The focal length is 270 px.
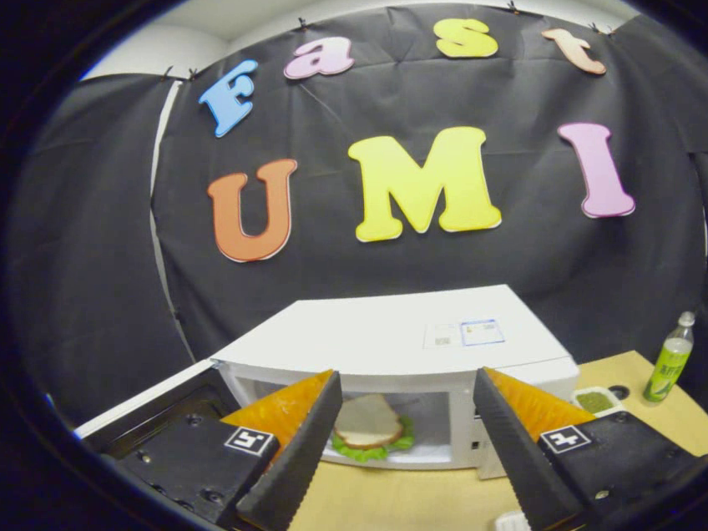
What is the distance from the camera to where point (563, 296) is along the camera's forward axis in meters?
0.50

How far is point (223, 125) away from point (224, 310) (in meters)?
0.71

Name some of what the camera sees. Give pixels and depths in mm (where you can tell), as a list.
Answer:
- small bowl (595, 400): 275 mm
- sandwich (370, 427)
- microwave (395, 331): 332 mm
- green bottle (670, 360)

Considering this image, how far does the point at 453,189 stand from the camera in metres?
0.58

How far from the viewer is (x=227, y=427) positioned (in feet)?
0.24

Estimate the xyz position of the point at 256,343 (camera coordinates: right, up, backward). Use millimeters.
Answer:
(-144, -124, -352)

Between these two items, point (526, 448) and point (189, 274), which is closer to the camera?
point (526, 448)

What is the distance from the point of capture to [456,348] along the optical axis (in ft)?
0.83

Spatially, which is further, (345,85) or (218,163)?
(218,163)

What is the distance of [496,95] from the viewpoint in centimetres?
49.6

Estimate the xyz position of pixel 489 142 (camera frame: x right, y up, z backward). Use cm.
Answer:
(32.0, 35.3, -53.3)

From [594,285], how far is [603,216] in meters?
0.21

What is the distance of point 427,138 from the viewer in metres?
0.58

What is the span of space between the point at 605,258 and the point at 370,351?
2.095 feet

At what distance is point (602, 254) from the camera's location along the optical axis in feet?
1.47

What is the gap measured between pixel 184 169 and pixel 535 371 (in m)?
1.15

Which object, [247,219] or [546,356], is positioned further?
[247,219]

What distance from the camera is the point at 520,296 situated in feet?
1.79
